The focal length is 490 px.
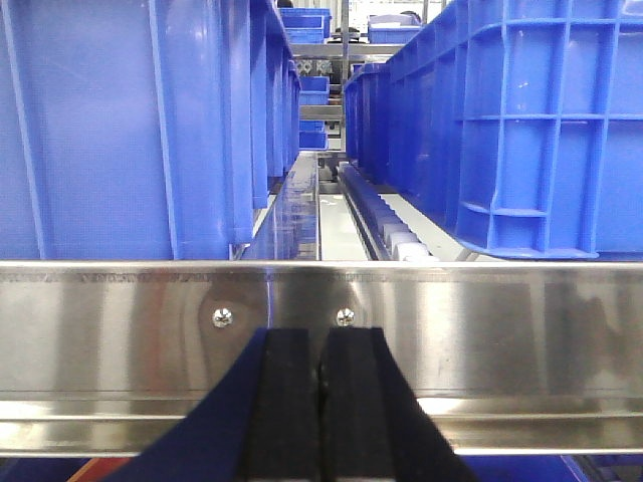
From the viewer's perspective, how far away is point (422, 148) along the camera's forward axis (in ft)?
1.41

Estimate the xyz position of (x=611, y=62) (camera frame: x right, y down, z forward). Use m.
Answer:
(0.162, -0.084, 0.271)

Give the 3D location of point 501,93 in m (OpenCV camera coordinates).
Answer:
(0.104, -0.068, 0.274)

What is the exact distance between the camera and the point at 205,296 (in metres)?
0.25

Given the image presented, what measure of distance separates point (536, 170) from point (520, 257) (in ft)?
0.16

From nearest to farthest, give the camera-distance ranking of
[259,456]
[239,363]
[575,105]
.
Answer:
[259,456]
[239,363]
[575,105]

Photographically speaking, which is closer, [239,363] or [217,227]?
[239,363]

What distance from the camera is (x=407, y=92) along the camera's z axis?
531 mm

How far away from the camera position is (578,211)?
11.34 inches

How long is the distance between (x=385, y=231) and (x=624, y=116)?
0.20 metres

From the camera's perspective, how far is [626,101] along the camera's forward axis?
27.5 cm

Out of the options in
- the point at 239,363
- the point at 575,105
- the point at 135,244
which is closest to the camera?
the point at 239,363

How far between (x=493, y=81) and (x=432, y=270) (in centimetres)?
11.2

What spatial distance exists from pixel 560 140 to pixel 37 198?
10.80 inches

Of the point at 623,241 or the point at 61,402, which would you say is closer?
the point at 61,402

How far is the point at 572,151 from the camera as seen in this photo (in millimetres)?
281

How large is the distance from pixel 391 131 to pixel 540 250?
353 millimetres

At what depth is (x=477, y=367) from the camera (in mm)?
247

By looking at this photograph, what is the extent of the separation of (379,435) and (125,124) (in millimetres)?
207

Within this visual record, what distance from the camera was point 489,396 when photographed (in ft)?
0.81

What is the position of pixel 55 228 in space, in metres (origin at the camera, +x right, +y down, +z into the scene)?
(-0.124, 0.005, 0.244)

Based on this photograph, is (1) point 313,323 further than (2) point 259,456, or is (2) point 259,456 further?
(1) point 313,323

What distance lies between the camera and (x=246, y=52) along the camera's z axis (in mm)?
266
